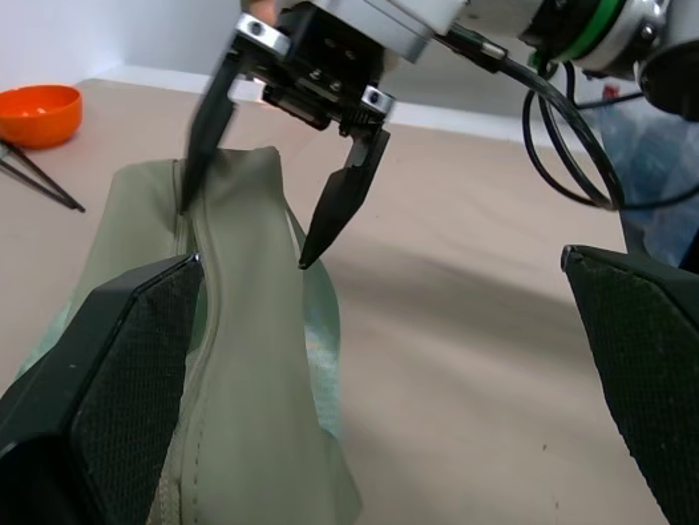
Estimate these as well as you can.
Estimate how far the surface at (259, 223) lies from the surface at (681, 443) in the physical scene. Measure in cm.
roughly 17.2 centimetres
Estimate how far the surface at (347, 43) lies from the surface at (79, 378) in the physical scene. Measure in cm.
roughly 18.9 centimetres
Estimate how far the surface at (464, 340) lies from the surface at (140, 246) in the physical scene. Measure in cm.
roughly 24.0 centimetres
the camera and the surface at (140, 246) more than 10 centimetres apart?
Yes.
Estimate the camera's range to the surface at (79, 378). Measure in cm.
It's roughly 6.2 centimetres from the lens.
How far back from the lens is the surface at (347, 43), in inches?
I'd say 8.5 inches.
